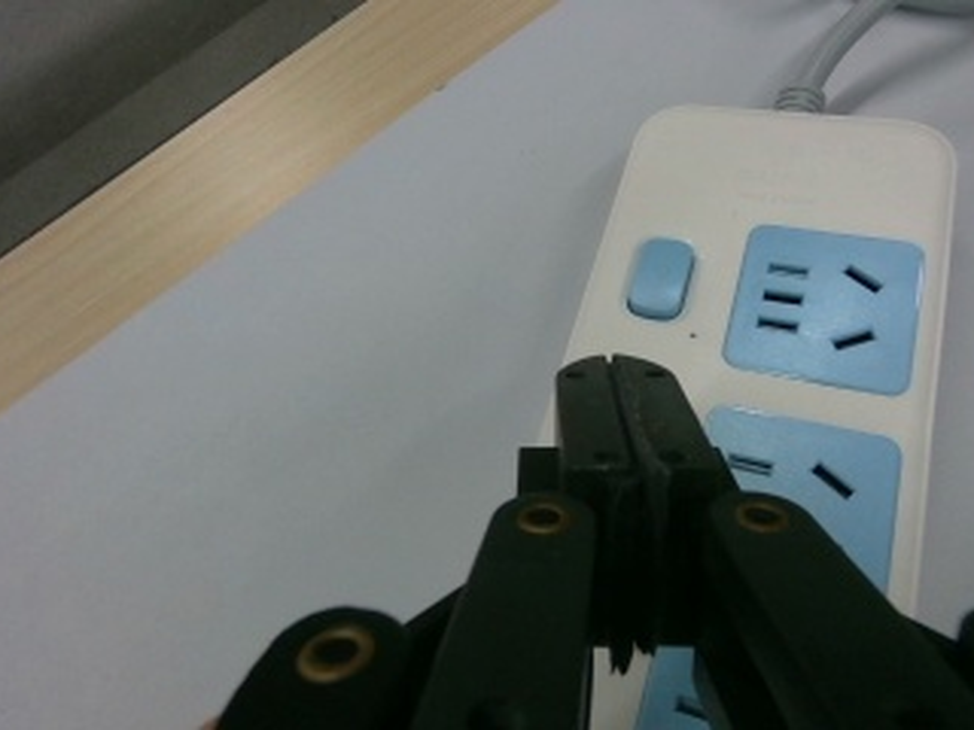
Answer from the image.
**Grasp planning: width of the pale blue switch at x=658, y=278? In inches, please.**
Around 0.4 inches, I'd say.

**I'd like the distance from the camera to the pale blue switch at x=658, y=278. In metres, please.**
0.141 metres.

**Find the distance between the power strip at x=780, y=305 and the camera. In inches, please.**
Somewhere near 5.3 inches.

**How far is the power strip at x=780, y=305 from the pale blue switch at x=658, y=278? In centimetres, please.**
That's roughly 2.5 centimetres.

